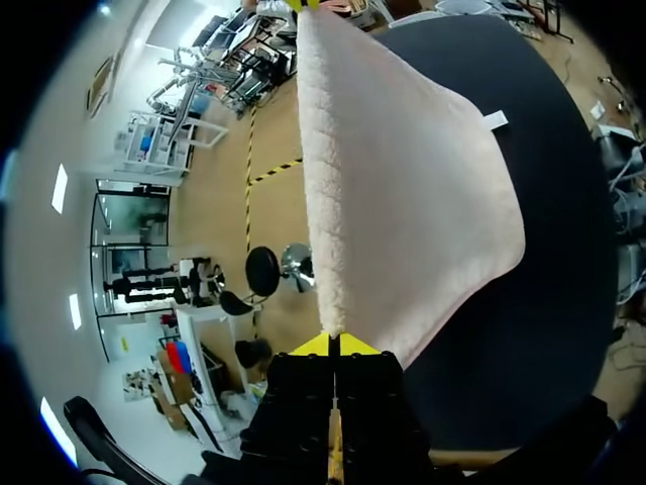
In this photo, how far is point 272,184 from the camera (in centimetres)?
170.4

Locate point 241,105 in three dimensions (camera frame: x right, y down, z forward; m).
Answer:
(-1.071, -1.725, 1.954)

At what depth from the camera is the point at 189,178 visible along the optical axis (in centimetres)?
296.7

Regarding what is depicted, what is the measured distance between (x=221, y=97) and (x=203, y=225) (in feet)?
6.56

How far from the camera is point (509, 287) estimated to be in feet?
0.90

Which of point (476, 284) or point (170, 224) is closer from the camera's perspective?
point (476, 284)

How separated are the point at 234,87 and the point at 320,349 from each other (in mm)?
2617

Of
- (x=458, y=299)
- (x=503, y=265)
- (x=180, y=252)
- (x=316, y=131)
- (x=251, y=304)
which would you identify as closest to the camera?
(x=316, y=131)

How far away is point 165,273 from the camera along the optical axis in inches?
82.80

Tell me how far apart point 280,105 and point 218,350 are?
9.912 feet

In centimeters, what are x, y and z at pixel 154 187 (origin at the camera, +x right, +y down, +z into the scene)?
(-390.0, -139.1, 336.7)

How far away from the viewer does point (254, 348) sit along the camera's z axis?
5.431 feet

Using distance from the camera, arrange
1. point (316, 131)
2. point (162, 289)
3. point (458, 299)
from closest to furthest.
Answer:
point (316, 131) → point (458, 299) → point (162, 289)

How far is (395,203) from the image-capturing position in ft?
0.48

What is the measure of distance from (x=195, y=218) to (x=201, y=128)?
5.555ft

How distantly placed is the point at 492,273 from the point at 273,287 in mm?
1144

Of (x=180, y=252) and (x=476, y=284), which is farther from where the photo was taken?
(x=180, y=252)

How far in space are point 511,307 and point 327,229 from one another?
0.38 m

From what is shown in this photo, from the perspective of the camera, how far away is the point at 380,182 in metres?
0.14

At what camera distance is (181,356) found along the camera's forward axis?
1.25m

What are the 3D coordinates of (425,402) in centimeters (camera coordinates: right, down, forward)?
(20.4, 33.2, 34.7)

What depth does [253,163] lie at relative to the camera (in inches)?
73.17

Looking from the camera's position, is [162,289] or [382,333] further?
[162,289]
